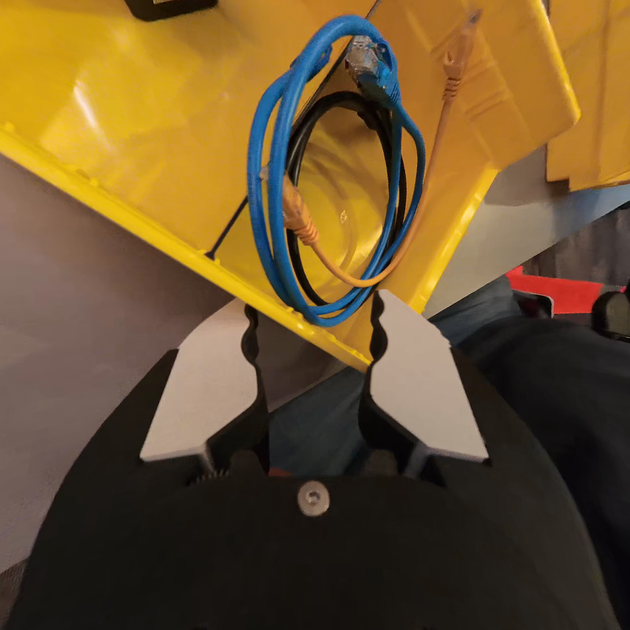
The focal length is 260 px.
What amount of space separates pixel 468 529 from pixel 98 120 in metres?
0.227

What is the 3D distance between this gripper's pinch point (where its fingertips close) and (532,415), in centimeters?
20.8

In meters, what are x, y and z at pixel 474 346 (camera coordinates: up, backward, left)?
(-0.035, -0.291, -0.176)

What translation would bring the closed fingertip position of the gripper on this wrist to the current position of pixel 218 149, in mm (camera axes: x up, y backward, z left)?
(99, -32, 64)

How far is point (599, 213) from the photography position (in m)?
0.419

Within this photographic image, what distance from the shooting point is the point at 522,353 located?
267 mm

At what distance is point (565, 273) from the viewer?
1813mm

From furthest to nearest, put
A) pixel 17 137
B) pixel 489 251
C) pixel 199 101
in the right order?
pixel 489 251 > pixel 199 101 > pixel 17 137

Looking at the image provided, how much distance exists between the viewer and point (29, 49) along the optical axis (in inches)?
5.09

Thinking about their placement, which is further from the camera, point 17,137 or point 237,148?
point 237,148

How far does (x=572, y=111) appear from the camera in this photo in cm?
16.0

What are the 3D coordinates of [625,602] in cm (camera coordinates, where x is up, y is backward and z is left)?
(-16.2, -14.9, -17.5)

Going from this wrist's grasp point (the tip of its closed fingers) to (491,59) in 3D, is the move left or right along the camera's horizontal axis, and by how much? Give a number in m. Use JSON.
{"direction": "right", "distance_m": 0.105}

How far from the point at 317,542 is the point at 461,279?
310 millimetres

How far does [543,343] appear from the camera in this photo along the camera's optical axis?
27.4 centimetres

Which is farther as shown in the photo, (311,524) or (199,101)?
(199,101)

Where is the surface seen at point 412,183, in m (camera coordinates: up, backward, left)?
(0.115, -0.233, -0.086)

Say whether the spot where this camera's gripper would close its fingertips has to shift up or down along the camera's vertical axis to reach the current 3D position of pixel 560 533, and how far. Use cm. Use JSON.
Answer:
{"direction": "down", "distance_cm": 5.0}

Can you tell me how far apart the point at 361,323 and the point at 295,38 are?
208 mm

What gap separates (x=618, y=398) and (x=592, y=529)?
100mm

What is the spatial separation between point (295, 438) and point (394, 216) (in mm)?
200

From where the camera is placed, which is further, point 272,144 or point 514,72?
point 514,72

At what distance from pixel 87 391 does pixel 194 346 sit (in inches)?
4.77

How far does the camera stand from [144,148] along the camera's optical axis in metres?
0.157

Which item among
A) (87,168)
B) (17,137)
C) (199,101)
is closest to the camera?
(17,137)

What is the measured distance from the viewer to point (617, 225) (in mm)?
2066

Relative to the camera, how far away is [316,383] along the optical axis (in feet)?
0.751
